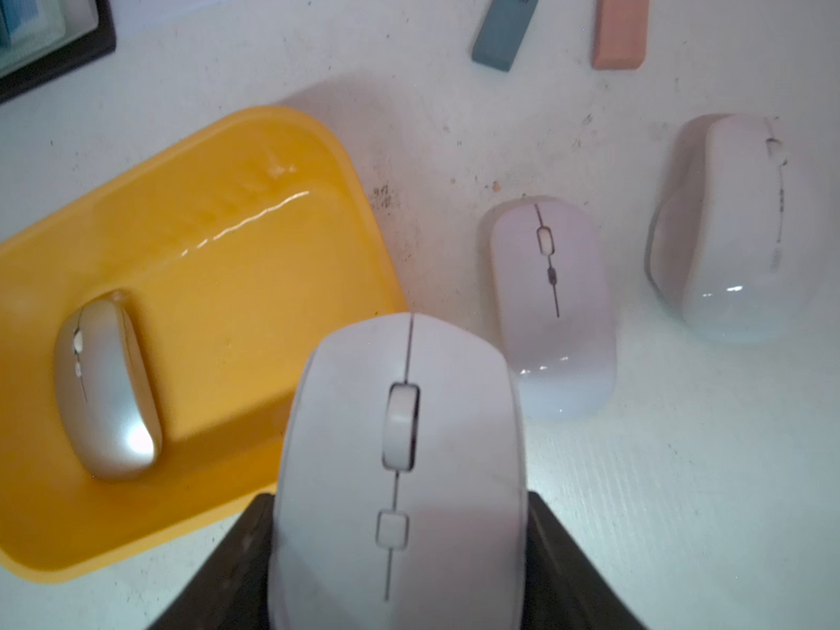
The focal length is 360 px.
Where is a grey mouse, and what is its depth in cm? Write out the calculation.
Location: (102, 385)
Endpoints: (80, 309), (126, 477)
Apparent span = √((126 − 80)² + (477 − 309)²) = 174 px
True span ≈ 10.8 cm
Distance from the camera = focal length × true span ÷ apparent span = 360 × 10.8 ÷ 174 = 22.3 cm
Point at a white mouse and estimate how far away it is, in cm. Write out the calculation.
Location: (403, 500)
Endpoints: (280, 471), (524, 471)
Apparent span = 524 − 280 = 244 px
True span ≈ 5.3 cm
Distance from the camera = focal length × true span ÷ apparent span = 360 × 5.3 ÷ 244 = 7.8 cm
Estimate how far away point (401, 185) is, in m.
0.229
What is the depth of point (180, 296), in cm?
24.9
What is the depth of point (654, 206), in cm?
20.7
